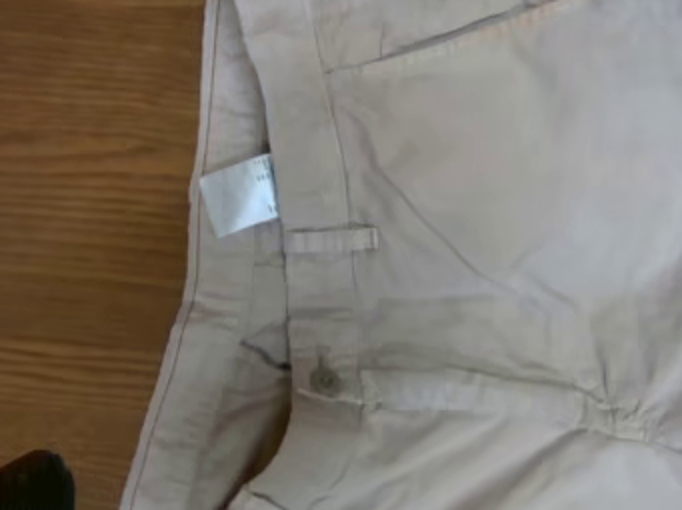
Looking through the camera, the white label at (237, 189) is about 38 centimeters away.
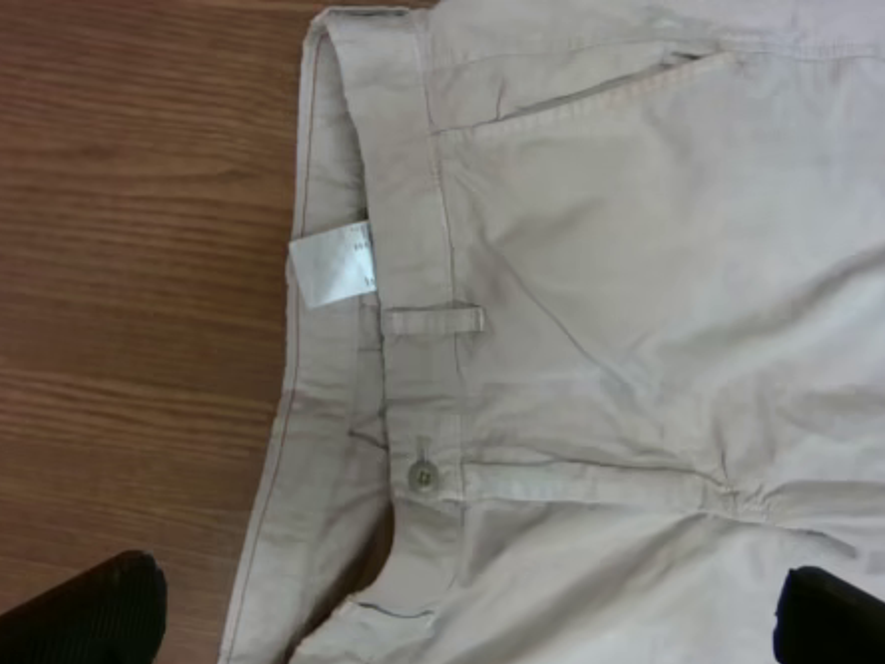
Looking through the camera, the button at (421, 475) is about 37 centimeters away.
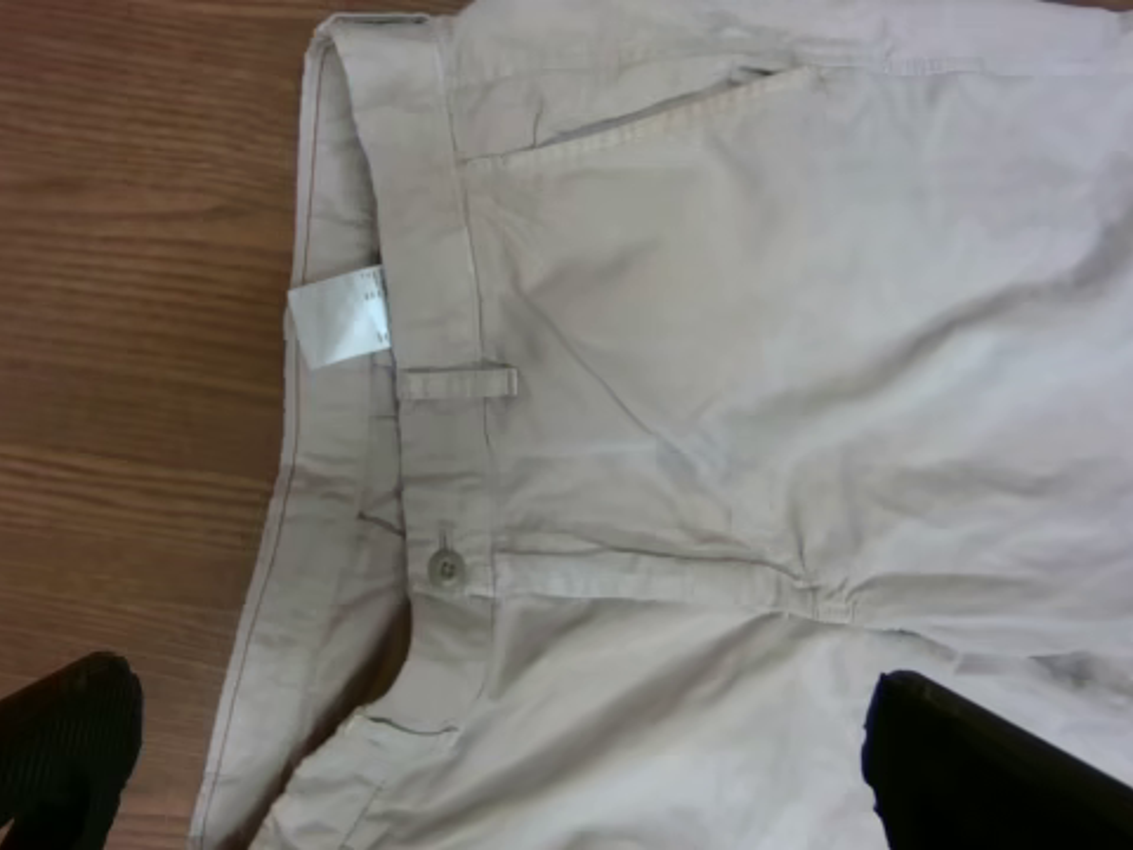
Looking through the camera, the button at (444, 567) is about 37 centimeters away.
